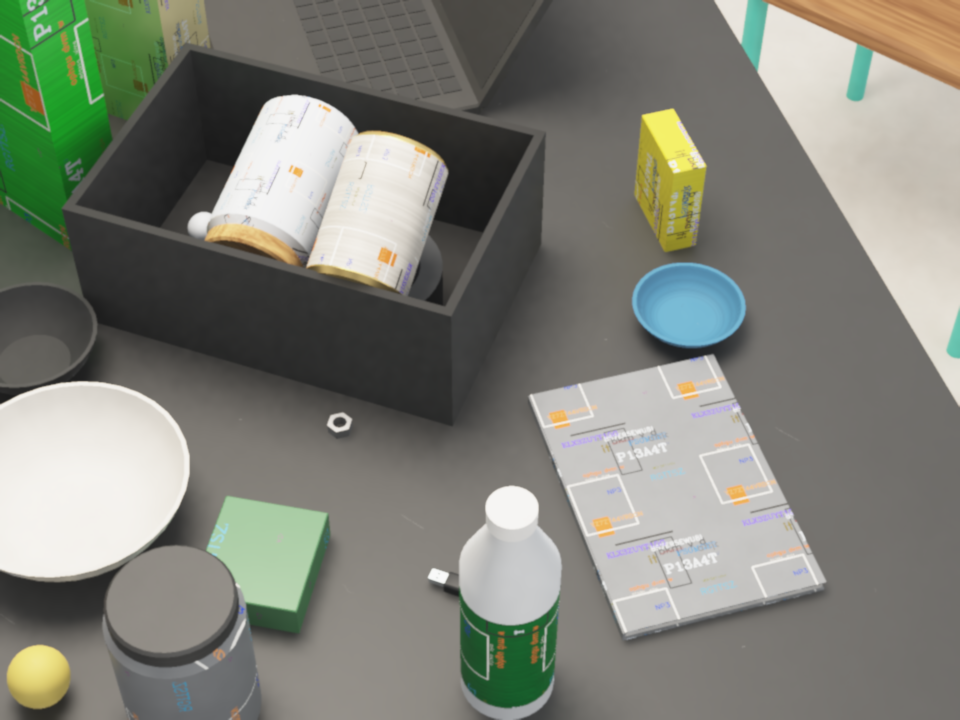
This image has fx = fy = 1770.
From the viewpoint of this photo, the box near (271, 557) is 1.19 meters away.
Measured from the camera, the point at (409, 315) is 1.22 meters away.
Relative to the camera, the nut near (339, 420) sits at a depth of 1.30 meters.
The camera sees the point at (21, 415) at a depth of 1.26 meters.
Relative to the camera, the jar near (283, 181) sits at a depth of 1.28 meters.
